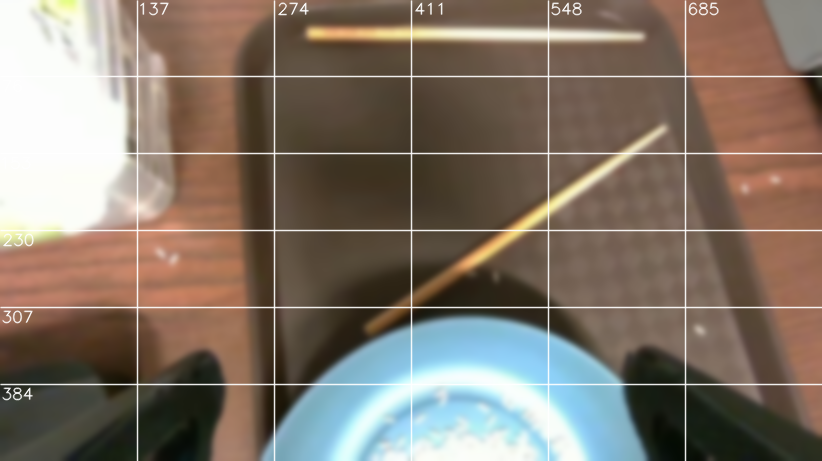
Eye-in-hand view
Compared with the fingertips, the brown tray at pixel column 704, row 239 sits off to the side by 0.182 m to the right.
